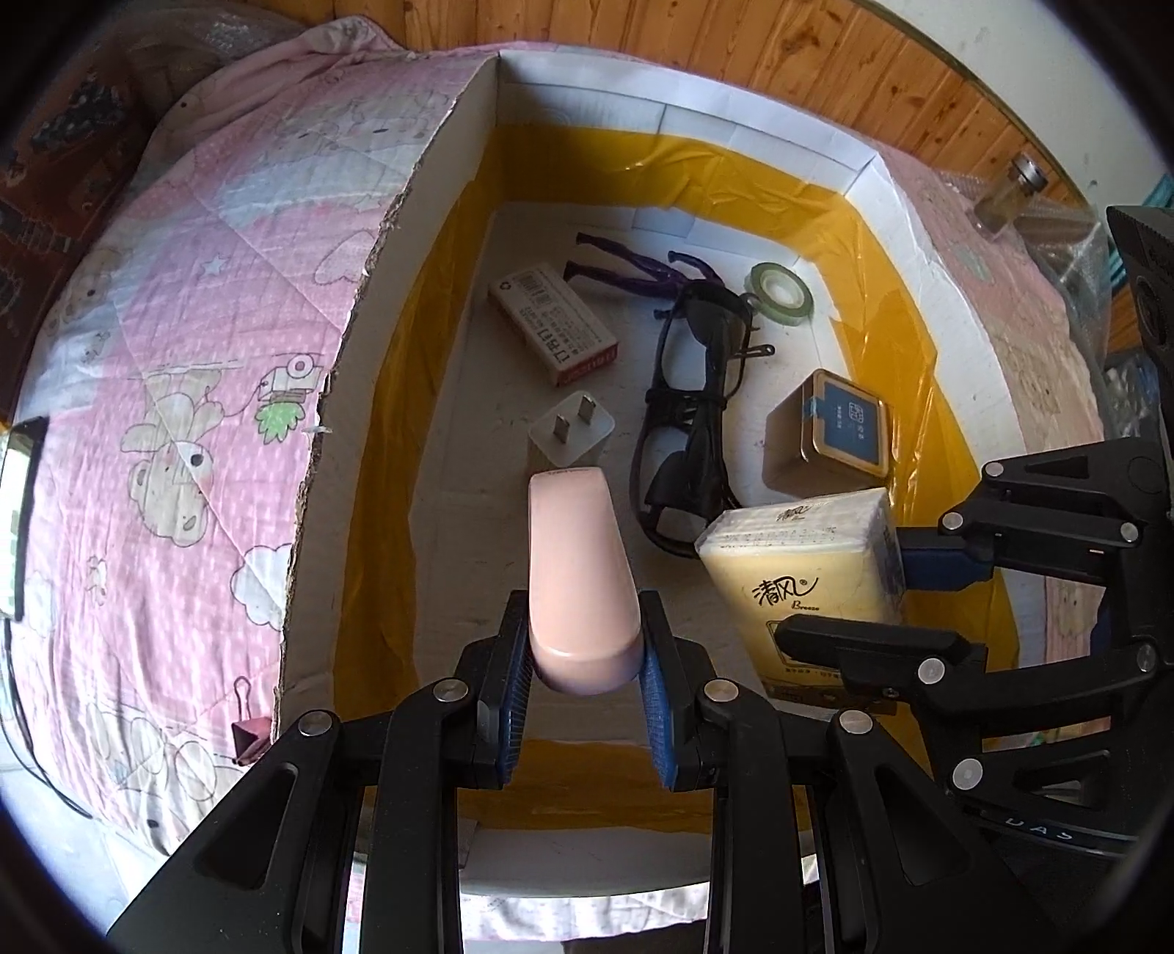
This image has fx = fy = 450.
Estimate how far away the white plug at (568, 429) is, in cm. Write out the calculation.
Physical size ≈ 3.4 cm
Endpoints: (528, 434), (615, 424)
Size in pixels = √((615 - 528)² + (434 - 424)²) = 88 px
Distance = focal length × physical size / size in pixels = 450 × 3.4 / 88 = 17.4 cm
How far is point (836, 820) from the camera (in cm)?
5.1
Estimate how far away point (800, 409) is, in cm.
19.4
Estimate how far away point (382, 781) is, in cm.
5.4
